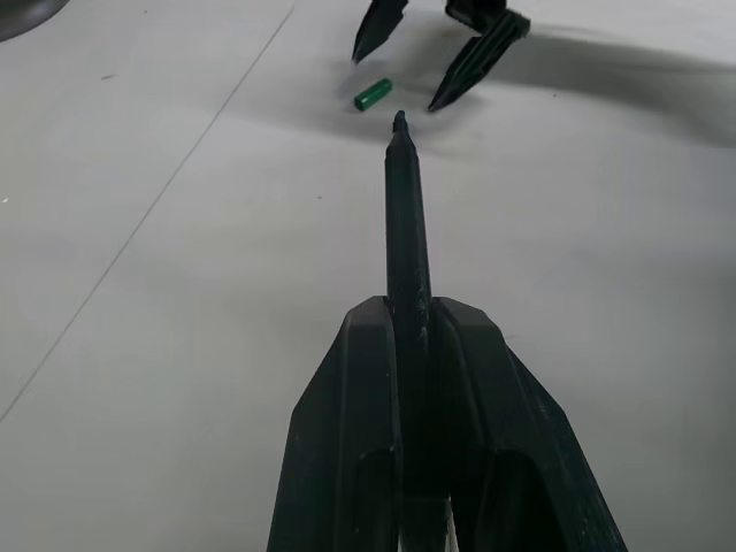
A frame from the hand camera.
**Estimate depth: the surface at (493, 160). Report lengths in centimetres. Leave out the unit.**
28.5

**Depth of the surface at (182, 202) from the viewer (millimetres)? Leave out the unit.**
292

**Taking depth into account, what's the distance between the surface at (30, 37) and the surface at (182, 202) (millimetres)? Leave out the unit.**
280

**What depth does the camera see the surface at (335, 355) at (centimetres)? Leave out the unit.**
7.4

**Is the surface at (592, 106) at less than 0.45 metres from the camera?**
Yes

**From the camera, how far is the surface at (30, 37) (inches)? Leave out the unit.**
16.1

